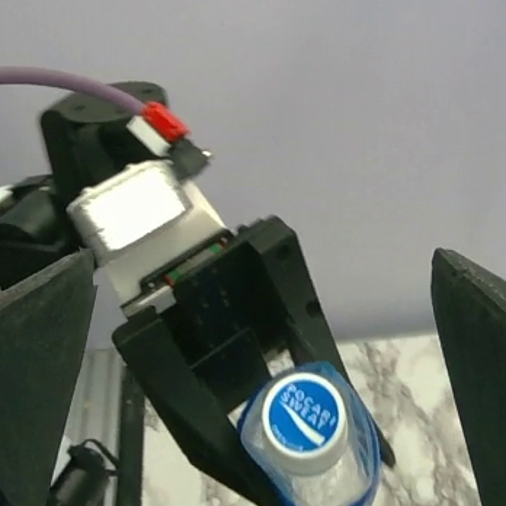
how far sideways is the pocari bottle at (x=306, y=429) from the tool tip
Just about 0.5 inches to the right.
